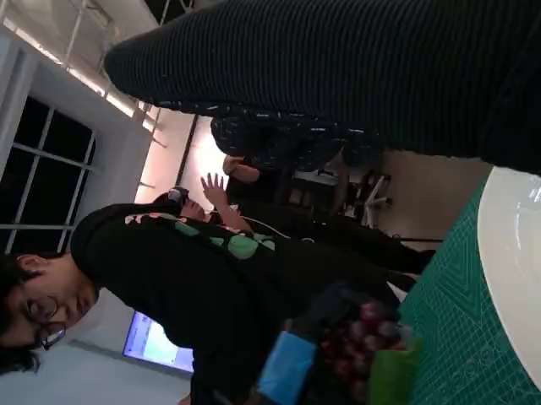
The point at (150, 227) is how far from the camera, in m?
0.562 m.

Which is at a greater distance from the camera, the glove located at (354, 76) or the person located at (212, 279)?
The person.

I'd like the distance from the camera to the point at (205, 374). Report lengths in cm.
46.7 cm.

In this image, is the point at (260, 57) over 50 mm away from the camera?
Yes.

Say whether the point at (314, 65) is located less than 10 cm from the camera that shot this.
Yes.

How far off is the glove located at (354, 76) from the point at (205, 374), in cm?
49.0 cm.

